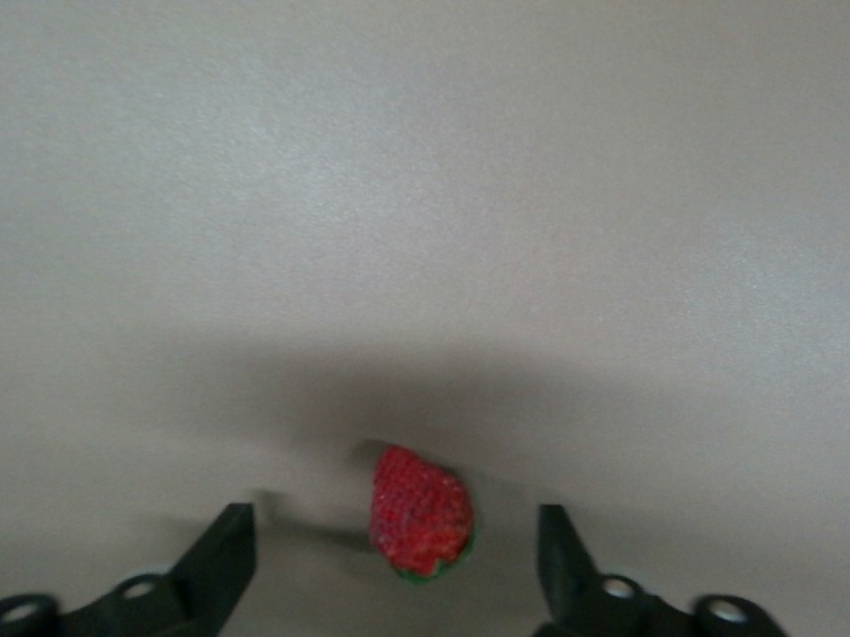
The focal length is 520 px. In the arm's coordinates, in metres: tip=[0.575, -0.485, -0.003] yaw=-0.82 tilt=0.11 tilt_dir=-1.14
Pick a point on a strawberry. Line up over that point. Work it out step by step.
Strawberry: at (423, 518)
Where the gripper would land: (396, 518)
Error right in the picture ~ 0.007 m
Error up in the picture ~ 0.013 m
Picture right, in the arm's axes = (cos(yaw), sin(yaw)) = (cos(-0.82), sin(-0.82)) = (0.682, -0.731)
Picture up, in the arm's axes = (-sin(yaw), cos(yaw)) = (0.731, 0.682)
Move = error right * picture right + error up * picture up = 0.007 * (0.682, -0.731) + 0.013 * (0.731, 0.682) = (0.014, 0.004) m
Goal = tip + move = (0.575, -0.485) + (0.014, 0.004) = (0.589, -0.481) m
Distance to move = sqrt(0.014**2 + 0.004**2) = 0.015 m
Lined up before moving (within 0.02 m)? 0.015 < 0.02, so yes
